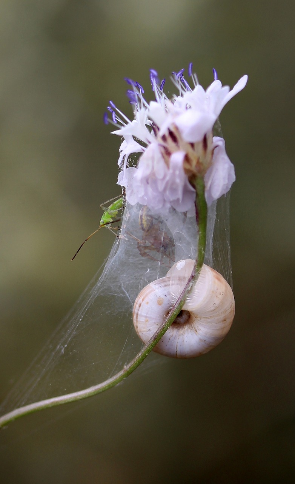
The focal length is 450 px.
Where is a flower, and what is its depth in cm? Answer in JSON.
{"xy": [174, 143], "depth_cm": 5.1}
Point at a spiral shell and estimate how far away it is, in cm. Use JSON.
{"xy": [194, 312], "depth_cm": 5.9}
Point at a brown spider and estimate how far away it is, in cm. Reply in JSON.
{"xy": [154, 237], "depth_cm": 6.6}
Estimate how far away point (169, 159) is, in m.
0.05
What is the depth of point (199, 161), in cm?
5.2
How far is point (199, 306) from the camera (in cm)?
5.8
